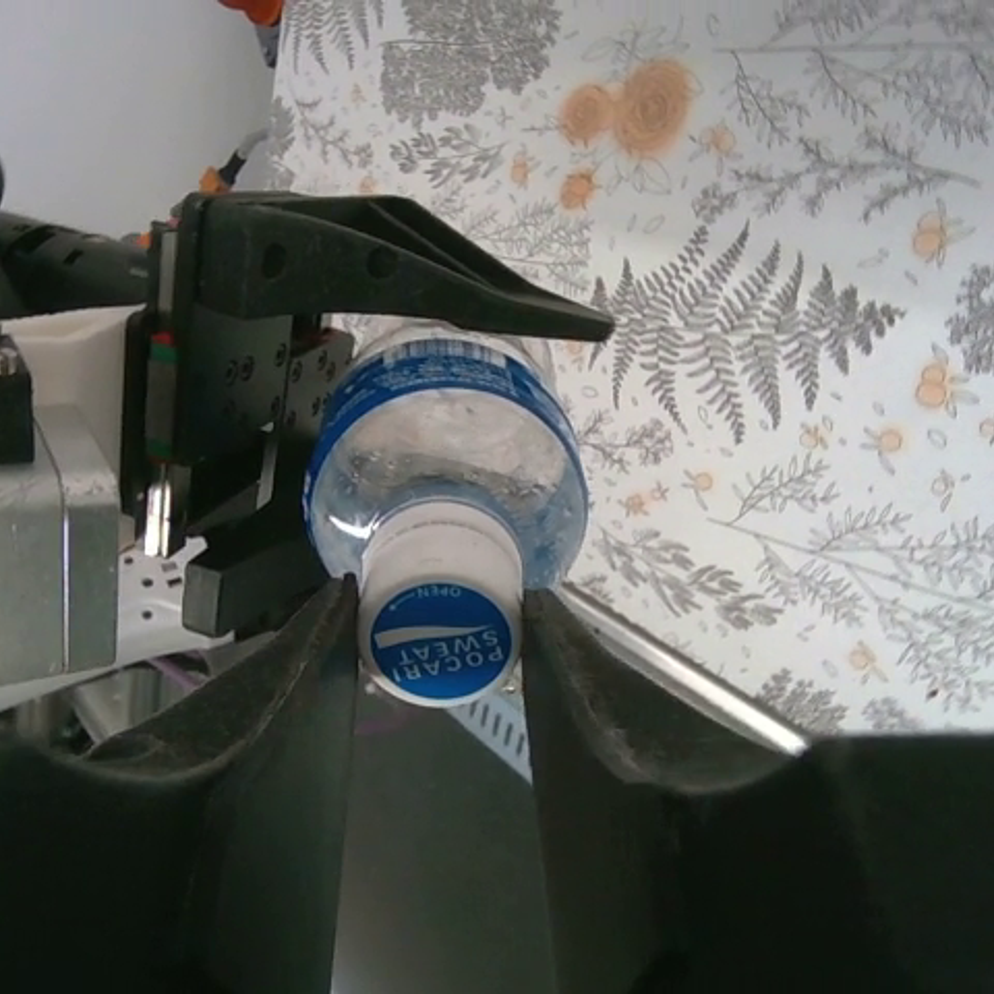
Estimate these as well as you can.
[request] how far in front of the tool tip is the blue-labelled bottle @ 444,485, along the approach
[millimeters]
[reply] Roughly 28 millimeters
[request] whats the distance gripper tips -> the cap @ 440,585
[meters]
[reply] Roughly 0.015 meters
